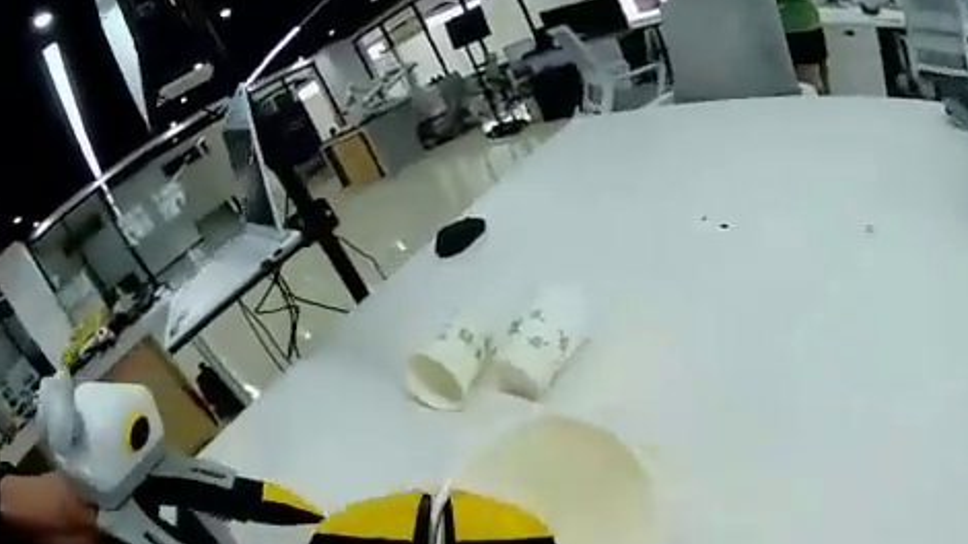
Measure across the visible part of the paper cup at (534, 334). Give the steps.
Real size: about 5.9 cm
Opposite edges: (513, 318), (565, 359)
Apparent size = sqrt((565 - 513)^2 + (359 - 318)^2) = 66 px
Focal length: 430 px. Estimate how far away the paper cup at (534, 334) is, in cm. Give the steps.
Distance from the camera = focal length * real size / apparent size = 430 * 5.9 / 66 = 38.4 cm
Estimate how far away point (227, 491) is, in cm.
25.9
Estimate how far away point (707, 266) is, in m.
0.406
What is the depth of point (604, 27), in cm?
316.0
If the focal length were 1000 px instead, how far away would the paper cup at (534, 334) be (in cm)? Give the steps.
Distance from the camera = focal length * real size / apparent size = 1000 * 5.9 / 66 = 89.4 cm
